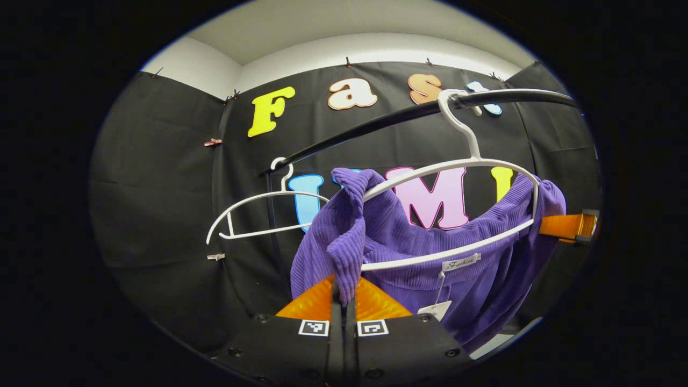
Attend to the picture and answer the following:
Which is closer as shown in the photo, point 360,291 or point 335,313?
point 335,313

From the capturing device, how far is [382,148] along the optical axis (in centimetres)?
66.3

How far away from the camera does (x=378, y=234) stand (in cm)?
17.6

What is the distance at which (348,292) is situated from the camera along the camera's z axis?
0.102 meters

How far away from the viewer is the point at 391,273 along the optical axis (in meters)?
0.159

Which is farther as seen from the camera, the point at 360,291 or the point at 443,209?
the point at 443,209

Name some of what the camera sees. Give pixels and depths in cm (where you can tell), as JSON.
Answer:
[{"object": "bare hanger", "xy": [258, 214]}, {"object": "white hanger", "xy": [474, 159]}, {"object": "black rail", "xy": [430, 110], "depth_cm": 14.0}, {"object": "tag", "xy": [435, 309]}]

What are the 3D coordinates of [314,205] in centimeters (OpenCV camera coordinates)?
(-11.9, 4.8, 71.2)

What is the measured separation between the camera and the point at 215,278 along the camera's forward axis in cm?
66.6

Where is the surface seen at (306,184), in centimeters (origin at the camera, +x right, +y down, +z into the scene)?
(-15.4, -5.0, 71.1)

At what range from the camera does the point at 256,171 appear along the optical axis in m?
0.762

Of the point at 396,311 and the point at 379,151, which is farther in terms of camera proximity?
the point at 379,151

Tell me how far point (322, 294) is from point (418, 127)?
724mm

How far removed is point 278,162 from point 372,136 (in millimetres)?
448

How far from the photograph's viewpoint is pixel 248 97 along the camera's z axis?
797 millimetres

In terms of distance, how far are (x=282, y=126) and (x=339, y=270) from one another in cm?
81.7

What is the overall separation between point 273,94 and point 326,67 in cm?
35.3

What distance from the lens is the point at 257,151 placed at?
2.489 ft
